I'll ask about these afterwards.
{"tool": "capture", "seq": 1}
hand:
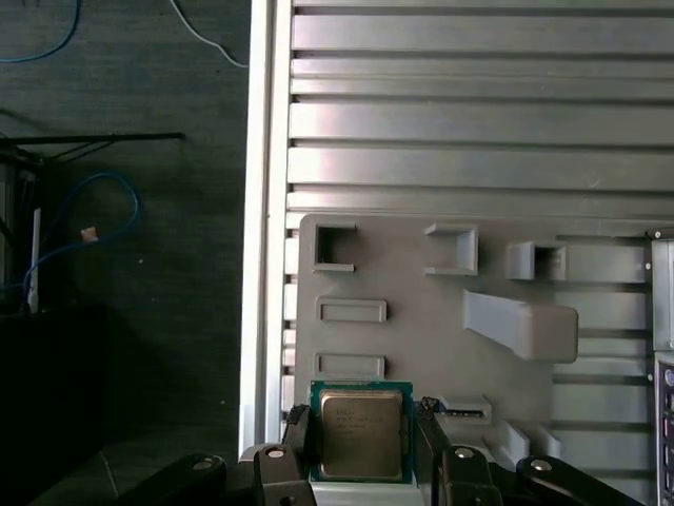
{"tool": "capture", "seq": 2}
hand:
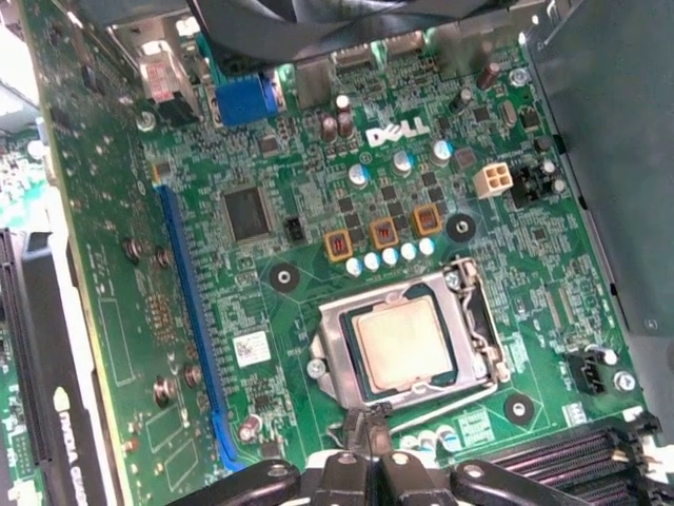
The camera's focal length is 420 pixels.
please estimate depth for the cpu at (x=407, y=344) 0.160 metres.
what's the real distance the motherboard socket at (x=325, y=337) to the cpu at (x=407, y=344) 0.031 metres.
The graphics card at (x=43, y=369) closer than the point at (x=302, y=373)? Yes.
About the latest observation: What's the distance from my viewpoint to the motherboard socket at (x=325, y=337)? 0.162 metres.
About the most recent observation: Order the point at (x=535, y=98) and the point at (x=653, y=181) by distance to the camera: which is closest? The point at (x=653, y=181).
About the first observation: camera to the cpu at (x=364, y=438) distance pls 0.149 metres.
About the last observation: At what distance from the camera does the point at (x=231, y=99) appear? 0.158 metres.
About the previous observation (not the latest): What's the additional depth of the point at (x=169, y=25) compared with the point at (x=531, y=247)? 0.944 metres.
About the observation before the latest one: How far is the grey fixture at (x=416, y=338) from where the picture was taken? 0.355 metres.
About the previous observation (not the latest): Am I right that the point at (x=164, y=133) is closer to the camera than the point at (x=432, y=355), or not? No.
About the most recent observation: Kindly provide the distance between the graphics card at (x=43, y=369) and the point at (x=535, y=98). 0.199 metres.
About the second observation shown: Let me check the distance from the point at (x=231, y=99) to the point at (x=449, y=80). 0.092 metres.
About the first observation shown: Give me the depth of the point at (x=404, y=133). 0.366 metres.
